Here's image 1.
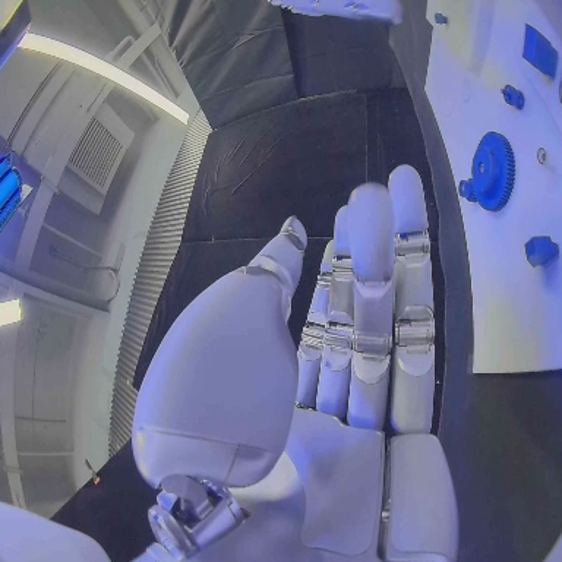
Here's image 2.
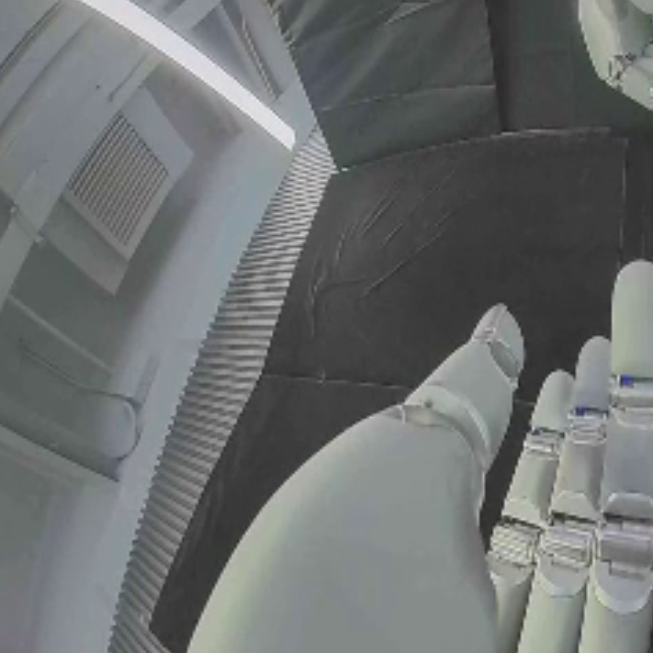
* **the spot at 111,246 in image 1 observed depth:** 1.51 meters
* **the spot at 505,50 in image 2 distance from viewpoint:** 1.06 meters
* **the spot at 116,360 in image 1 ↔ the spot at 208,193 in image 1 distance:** 1.34 meters
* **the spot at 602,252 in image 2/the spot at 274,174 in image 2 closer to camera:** the spot at 602,252 in image 2
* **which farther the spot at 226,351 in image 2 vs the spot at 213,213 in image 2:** the spot at 213,213 in image 2
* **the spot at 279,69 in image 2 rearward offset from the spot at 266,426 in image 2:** 1.58 meters
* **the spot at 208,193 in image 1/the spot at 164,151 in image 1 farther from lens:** the spot at 164,151 in image 1
